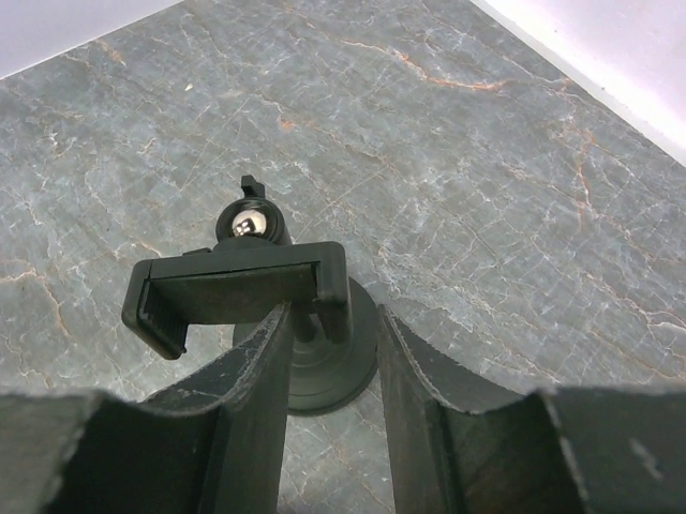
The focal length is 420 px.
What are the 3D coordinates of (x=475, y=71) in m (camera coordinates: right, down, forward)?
(0.138, -0.192, 0.429)

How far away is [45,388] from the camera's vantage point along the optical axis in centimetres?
31.8

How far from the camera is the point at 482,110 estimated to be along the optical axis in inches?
15.93

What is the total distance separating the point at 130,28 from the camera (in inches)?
19.85

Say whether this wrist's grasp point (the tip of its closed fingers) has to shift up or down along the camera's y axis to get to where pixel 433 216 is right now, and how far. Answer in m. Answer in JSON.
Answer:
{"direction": "up", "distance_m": 0.056}

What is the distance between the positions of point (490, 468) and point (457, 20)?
0.519 meters

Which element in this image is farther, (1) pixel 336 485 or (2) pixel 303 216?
(2) pixel 303 216

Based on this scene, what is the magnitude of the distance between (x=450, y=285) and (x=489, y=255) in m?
0.042

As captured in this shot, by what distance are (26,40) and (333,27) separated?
15.66 inches

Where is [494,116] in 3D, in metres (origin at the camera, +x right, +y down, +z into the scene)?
(0.148, -0.136, 0.401)

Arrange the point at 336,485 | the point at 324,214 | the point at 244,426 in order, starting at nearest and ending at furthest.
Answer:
the point at 244,426, the point at 336,485, the point at 324,214

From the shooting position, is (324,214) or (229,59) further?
(229,59)

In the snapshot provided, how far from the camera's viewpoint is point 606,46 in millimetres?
403

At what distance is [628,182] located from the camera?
35.8 centimetres

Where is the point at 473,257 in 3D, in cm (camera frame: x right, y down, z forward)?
(10.7, 0.0, 33.9)

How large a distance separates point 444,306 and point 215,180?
0.775 ft

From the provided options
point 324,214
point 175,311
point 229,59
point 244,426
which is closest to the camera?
point 244,426

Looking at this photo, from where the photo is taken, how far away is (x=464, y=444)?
0.050 m

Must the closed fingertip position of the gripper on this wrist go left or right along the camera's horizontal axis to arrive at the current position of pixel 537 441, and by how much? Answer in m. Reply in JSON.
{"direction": "right", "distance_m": 0.019}

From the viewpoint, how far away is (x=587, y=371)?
0.295 metres

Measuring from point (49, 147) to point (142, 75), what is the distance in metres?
0.125

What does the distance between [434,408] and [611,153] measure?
1.314 ft

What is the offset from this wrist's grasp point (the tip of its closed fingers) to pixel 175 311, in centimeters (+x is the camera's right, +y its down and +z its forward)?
(-5.8, -0.2, 0.1)

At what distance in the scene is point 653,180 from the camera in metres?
0.358

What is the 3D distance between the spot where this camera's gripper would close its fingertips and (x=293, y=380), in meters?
0.161

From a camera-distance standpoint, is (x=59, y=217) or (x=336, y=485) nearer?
(x=336, y=485)

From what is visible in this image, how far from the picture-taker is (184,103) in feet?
1.447
